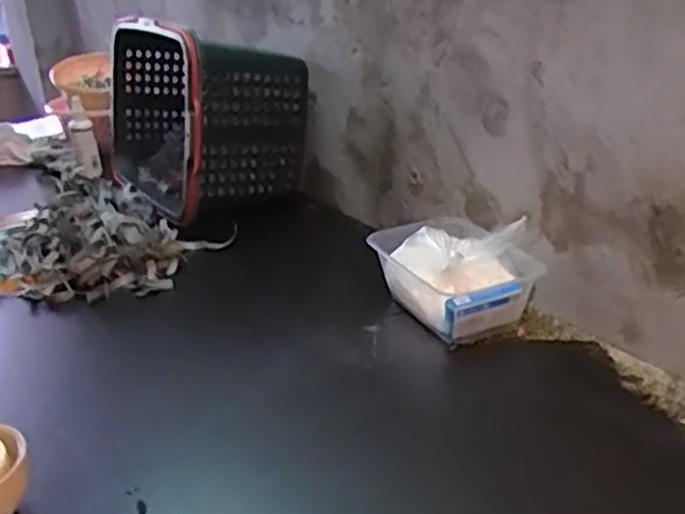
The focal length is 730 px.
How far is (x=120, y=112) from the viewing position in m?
1.360

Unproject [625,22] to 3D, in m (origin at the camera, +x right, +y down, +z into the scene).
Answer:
(0.214, -0.177, 0.555)

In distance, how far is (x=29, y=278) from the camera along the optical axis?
871 mm

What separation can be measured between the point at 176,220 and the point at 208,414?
1.496 feet

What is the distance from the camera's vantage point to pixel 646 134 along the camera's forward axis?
1.865 ft

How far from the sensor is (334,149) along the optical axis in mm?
1070

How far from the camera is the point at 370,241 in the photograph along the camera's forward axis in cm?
76.2

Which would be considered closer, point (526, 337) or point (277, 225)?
point (526, 337)

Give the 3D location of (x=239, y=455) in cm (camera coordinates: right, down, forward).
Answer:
(-7.6, 14.6, 53.6)

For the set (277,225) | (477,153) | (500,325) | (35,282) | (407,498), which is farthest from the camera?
(277,225)

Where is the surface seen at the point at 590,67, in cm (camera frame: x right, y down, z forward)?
(20.2, -15.4, 59.5)

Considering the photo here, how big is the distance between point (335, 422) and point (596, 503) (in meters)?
0.207

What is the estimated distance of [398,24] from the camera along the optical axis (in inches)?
32.42

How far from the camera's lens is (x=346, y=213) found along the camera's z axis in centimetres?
107.1

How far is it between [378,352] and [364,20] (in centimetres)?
42.5

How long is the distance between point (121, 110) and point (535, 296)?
0.930 m

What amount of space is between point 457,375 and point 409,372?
0.042 m

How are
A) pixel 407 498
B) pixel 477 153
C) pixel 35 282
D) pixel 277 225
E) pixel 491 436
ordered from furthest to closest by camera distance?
pixel 277 225 → pixel 35 282 → pixel 477 153 → pixel 491 436 → pixel 407 498

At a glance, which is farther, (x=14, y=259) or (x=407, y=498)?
(x=14, y=259)

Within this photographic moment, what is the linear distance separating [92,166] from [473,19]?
869mm

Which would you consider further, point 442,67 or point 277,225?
point 277,225

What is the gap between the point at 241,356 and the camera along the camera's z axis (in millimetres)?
720

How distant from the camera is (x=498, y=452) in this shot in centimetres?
54.3
